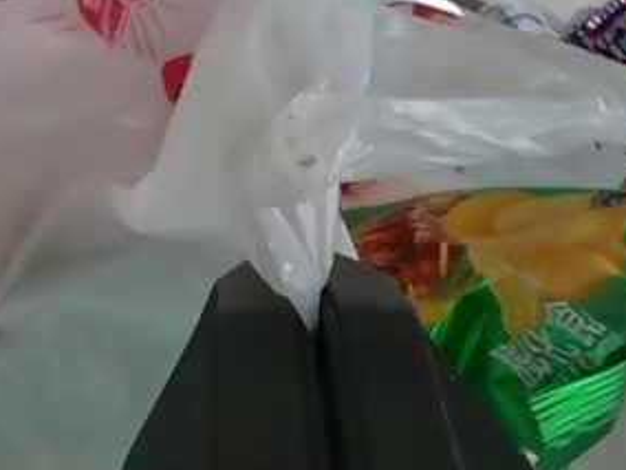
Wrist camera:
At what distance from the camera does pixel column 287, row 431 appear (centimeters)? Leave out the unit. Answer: 6.6
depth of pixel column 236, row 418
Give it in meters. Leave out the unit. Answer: 0.066
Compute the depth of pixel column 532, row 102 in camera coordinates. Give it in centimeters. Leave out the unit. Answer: 13.5
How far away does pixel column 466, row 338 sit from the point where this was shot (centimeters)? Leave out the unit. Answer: 14.3
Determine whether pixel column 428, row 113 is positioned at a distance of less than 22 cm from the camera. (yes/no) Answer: Yes.
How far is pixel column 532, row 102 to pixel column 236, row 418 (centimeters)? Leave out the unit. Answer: 8.6
